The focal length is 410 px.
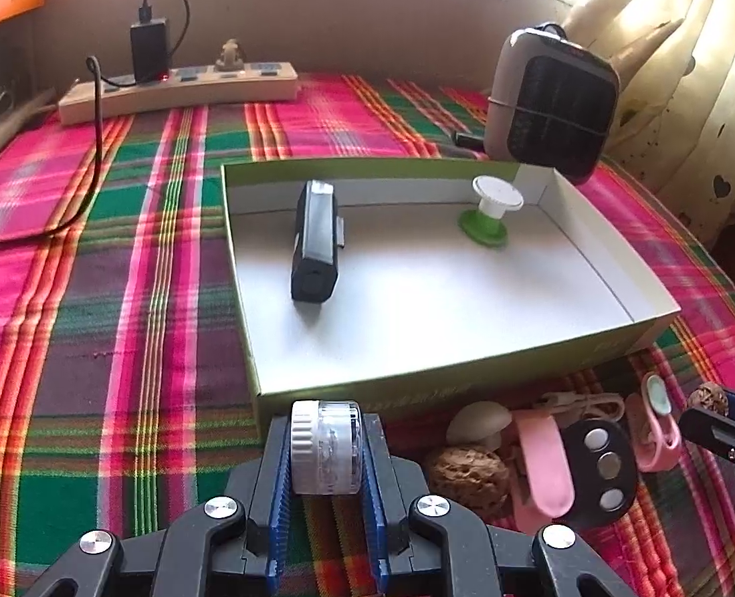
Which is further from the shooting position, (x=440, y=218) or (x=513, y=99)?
(x=513, y=99)

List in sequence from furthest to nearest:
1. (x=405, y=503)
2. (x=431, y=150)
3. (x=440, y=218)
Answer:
(x=431, y=150), (x=440, y=218), (x=405, y=503)

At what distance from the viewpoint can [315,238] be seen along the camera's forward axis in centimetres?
18.4

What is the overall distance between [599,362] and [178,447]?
0.667 feet

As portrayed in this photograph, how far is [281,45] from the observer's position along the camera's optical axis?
1.606ft

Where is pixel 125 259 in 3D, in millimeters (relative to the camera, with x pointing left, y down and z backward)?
(129, -23, -194)

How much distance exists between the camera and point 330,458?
0.10 meters

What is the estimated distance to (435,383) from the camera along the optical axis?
0.14 m

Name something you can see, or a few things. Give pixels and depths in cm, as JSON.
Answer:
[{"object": "pink clip", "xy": [544, 461], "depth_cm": 13.2}, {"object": "ribbed silver lid", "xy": [325, 446], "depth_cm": 10.1}, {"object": "black boxy bike-light-looking gadget", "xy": [315, 251], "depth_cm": 17.8}]

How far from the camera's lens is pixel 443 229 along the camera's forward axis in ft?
0.84

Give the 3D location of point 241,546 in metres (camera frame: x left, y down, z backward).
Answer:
(0.023, 0.047, -0.065)

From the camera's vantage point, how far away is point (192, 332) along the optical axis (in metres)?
0.17

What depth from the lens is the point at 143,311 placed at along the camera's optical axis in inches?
6.80

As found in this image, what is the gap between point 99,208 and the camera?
22.1 cm

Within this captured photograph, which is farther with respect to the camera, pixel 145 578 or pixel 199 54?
pixel 199 54

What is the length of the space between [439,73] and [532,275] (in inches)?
17.99

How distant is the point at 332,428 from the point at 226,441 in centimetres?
5.9

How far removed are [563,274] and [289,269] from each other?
17.4 centimetres
